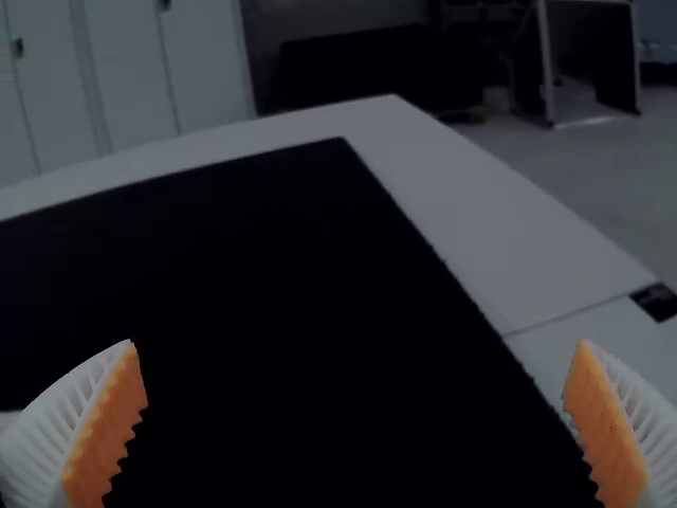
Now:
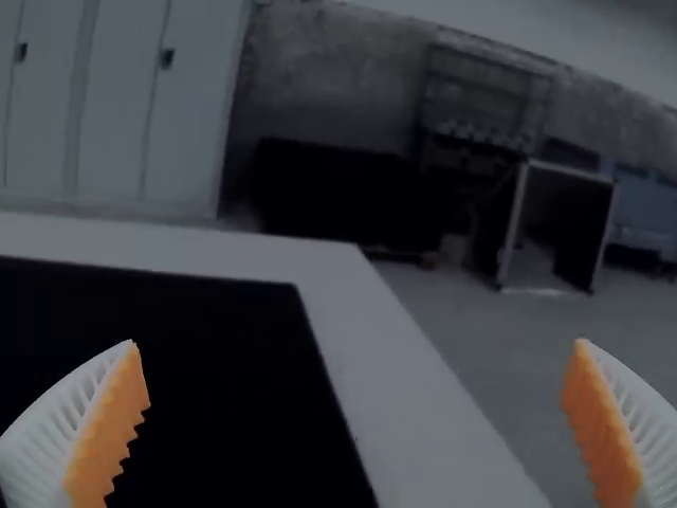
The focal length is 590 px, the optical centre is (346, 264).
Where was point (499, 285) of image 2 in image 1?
[551, 122]
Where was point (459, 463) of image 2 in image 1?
[553, 255]
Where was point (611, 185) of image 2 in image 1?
[627, 5]
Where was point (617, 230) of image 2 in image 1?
[645, 48]
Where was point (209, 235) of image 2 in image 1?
[247, 123]
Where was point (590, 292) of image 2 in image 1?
[638, 113]
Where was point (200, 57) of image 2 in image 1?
out of view
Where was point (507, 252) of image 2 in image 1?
[548, 87]
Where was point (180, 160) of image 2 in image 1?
[206, 87]
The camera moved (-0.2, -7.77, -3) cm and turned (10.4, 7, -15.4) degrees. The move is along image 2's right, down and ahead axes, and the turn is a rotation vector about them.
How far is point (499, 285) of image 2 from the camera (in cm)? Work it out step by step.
In image 1: (551, 122)
Lens distortion: too large to triangulate
Depth by eye ≈ 353.0 cm
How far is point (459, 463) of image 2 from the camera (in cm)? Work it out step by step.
In image 1: (553, 255)
Lens distortion: too large to triangulate
Depth by eye ≈ 60.1 cm
